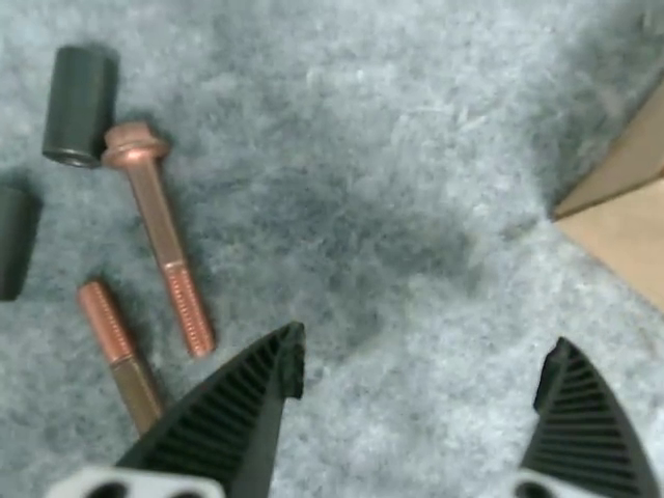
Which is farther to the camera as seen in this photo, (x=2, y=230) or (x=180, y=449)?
(x=2, y=230)

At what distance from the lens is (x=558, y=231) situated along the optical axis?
0.153 m

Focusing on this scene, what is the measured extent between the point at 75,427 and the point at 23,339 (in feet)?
0.103

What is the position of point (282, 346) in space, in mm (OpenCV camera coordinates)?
(-15, 24, 114)

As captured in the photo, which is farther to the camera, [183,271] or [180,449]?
[183,271]

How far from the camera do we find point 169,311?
147 mm

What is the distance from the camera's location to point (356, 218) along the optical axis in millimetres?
152

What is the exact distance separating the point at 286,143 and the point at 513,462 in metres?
0.123

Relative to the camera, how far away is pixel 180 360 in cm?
14.5

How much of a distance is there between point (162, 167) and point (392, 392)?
102 millimetres

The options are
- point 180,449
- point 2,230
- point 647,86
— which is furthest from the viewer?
point 647,86

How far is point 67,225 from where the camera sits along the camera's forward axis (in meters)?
0.149

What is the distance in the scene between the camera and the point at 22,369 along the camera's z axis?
0.470 feet

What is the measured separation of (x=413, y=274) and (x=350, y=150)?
46 millimetres

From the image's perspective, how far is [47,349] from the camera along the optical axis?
0.144m

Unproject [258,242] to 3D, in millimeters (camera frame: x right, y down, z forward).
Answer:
(-27, -2, 150)

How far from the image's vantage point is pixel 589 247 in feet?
0.488

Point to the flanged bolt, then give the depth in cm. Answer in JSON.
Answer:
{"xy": [162, 239], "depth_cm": 14.2}
